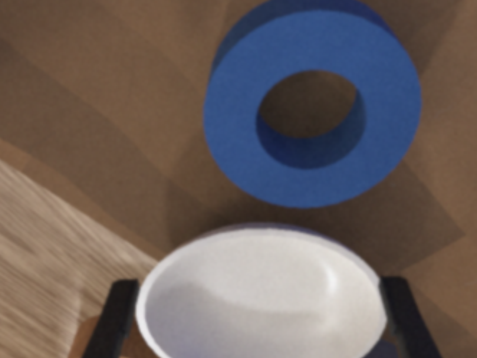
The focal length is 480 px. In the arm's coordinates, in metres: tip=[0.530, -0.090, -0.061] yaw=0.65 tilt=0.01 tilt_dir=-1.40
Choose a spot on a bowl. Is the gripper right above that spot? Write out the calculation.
Bowl: pixel (260, 306)
Spot straight below the gripper: (258, 229)
Offset right in the picture ≈ 0.000 m
Offset up in the picture ≈ -0.056 m
Picture right, in the arm's axes = (cos(yaw), sin(yaw)) = (cos(0.65), sin(0.65)) = (0.796, 0.605)
Picture up, in the arm's axes = (-sin(yaw), cos(yaw)) = (-0.605, 0.796)
Move = offset right * picture right + offset up * picture up = 0.000 * (0.796, 0.605) + (-0.056) * (-0.605, 0.796) = (0.034, -0.045) m
Goal = tip + move = (0.530, -0.090) + (0.034, -0.045) = (0.564, -0.135) m
Length of the move = sqrt(0.034^2 + (-0.045)^2) = 0.056 m
Lined up (within 0.02 m)? 0.056 >= 0.02, so no
